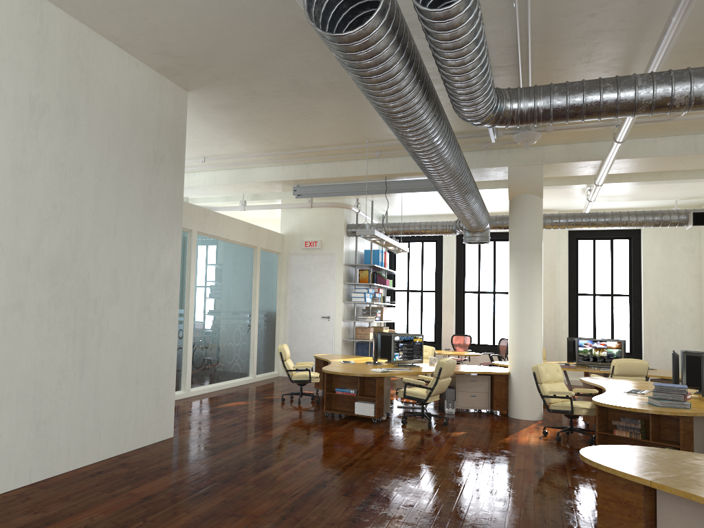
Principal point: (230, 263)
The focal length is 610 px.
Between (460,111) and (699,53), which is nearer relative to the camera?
(460,111)

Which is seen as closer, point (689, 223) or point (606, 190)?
point (689, 223)

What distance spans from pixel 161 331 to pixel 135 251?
1105 millimetres

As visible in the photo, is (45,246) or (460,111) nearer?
(460,111)

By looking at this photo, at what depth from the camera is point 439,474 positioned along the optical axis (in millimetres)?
6354

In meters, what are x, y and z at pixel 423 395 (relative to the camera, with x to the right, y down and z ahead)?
(2.84, 1.93, 8.94)

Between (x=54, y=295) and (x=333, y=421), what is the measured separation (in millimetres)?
5110

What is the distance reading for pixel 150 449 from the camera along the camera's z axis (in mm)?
6940

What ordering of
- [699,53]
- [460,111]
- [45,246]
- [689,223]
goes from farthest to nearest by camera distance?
[689,223] → [699,53] → [45,246] → [460,111]

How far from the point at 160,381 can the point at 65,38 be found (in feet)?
13.1

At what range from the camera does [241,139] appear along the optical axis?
1016cm

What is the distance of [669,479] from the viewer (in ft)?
11.8

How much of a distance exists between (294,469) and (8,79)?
4658 millimetres

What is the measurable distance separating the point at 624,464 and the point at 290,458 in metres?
3.53

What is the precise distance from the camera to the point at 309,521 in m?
4.79

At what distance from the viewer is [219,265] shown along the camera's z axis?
1228 centimetres

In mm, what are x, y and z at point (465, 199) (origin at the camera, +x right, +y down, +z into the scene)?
(3457, -956, 8974)

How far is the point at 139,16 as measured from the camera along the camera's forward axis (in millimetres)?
5918

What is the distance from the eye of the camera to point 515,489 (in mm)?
5878

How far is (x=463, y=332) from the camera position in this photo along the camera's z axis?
666 inches

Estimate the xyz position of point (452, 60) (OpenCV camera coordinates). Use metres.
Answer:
(1.50, -1.38, 4.12)

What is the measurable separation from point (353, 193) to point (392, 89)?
23.7 feet

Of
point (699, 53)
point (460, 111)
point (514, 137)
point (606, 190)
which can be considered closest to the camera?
point (460, 111)
